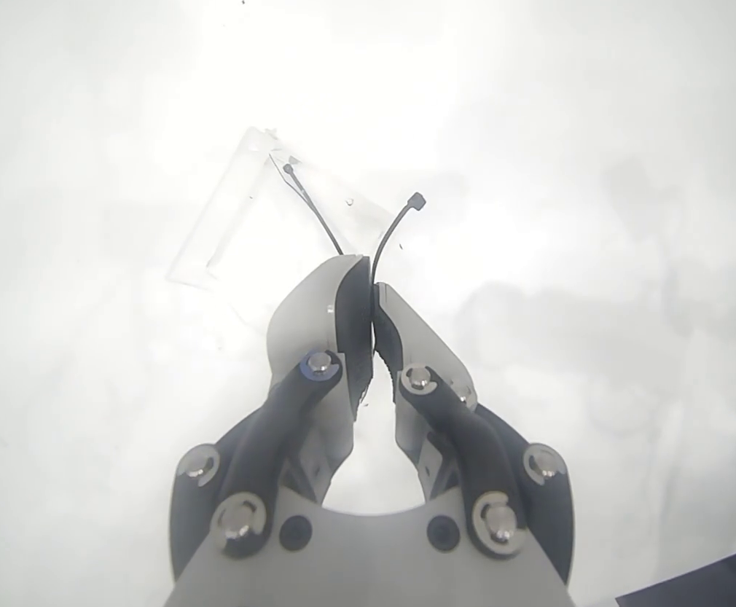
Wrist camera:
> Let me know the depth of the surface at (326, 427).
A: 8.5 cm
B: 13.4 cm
A
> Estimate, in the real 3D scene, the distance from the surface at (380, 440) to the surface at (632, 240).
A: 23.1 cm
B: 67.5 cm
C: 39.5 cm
A
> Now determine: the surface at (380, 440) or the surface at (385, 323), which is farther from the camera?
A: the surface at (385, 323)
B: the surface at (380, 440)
B
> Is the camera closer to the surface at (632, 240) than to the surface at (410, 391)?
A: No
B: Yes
A
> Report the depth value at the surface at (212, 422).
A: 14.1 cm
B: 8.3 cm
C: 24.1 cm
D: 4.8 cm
C
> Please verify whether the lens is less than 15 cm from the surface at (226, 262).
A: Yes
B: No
B
